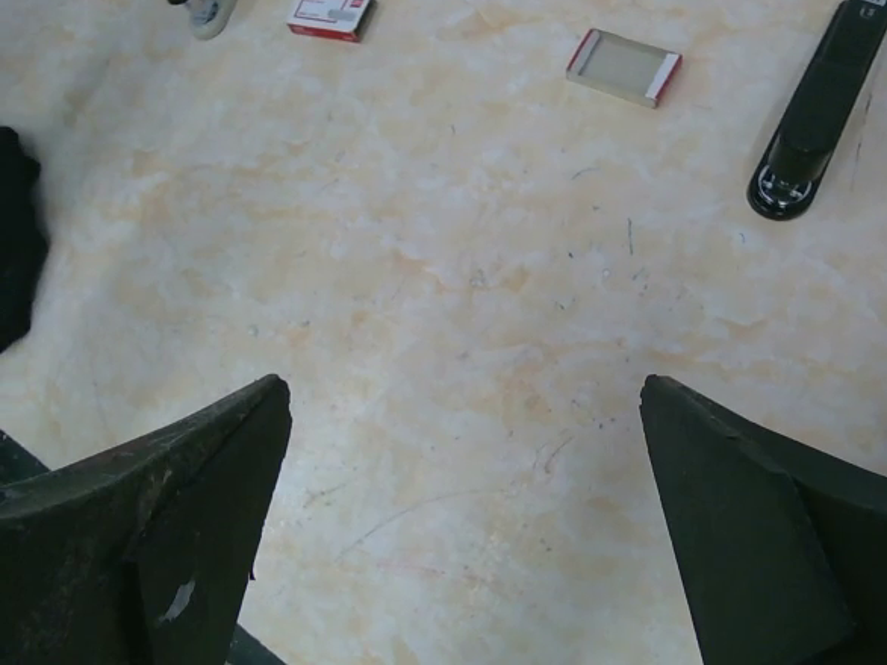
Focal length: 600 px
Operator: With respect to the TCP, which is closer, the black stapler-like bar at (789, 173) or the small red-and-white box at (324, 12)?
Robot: the black stapler-like bar
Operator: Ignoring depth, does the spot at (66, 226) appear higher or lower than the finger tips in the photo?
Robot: higher
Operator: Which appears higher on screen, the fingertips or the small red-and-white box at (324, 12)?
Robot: the small red-and-white box at (324, 12)
